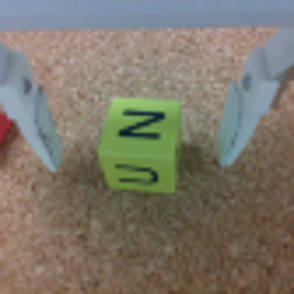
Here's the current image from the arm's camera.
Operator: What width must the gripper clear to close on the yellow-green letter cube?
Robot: 3.6 cm
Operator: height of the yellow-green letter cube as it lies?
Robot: 3.6 cm
